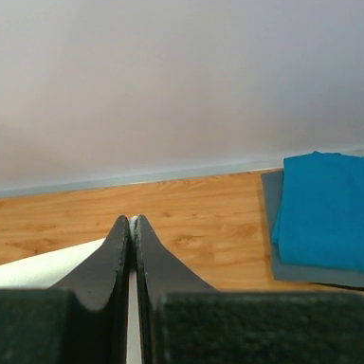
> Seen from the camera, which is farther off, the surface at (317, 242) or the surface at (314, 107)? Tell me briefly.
That would be the surface at (314, 107).
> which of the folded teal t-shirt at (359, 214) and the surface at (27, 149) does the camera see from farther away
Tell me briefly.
Farther: the surface at (27, 149)
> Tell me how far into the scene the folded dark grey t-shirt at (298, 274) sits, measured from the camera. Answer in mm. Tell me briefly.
The camera is 571 mm from the folded dark grey t-shirt at (298, 274).
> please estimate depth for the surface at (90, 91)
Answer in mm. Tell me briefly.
Approximately 659 mm.
